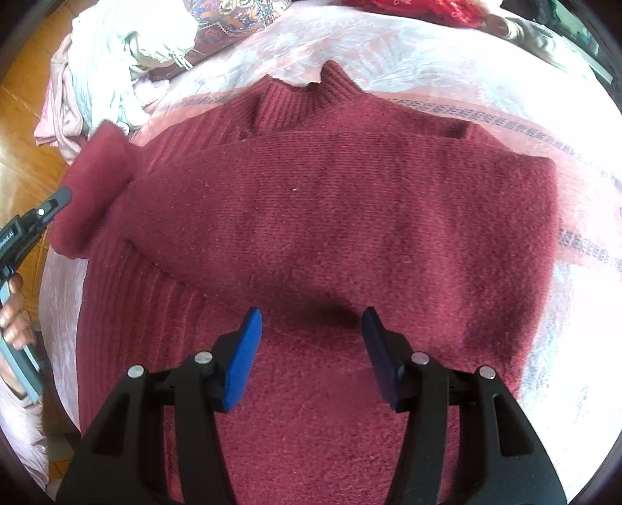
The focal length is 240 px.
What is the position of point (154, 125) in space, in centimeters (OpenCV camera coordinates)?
(-27.0, -22.2, 29.9)

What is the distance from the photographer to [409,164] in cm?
14.0

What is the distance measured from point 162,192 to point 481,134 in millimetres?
298

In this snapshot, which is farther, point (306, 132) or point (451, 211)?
point (306, 132)

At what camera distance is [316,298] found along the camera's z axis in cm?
14.3

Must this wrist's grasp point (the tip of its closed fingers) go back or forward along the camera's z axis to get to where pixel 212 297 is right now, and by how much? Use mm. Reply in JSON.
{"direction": "forward", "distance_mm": 35}

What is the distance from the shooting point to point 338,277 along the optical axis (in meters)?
0.142

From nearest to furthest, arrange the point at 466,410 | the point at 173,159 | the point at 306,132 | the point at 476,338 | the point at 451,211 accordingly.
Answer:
the point at 466,410
the point at 476,338
the point at 451,211
the point at 306,132
the point at 173,159

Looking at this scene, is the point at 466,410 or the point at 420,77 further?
the point at 420,77

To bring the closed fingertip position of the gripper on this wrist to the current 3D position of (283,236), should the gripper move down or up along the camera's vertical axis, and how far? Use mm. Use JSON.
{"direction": "up", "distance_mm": 49}

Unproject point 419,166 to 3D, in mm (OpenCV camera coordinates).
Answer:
(70, -57, 137)

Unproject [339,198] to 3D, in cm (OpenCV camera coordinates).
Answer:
(1.8, -3.6, 14.9)

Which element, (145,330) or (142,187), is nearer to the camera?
(145,330)

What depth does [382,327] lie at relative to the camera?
0.320 ft

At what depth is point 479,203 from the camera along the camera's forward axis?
0.395 ft

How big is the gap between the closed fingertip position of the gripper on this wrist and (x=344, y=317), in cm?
1.9

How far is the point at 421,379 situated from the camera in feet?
0.216

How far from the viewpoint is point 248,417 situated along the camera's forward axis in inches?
5.32

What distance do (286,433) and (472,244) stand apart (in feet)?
0.555

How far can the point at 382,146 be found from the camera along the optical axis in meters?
0.149

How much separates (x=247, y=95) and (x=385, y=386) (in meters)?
0.287

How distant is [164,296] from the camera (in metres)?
0.176

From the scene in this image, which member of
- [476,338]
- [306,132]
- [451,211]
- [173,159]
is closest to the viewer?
[476,338]

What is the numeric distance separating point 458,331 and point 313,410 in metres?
0.099

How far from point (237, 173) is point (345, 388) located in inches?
6.89

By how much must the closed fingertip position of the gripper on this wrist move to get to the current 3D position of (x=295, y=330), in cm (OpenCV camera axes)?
(-1.1, 1.0, 1.3)

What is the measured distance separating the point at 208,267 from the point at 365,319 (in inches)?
4.80
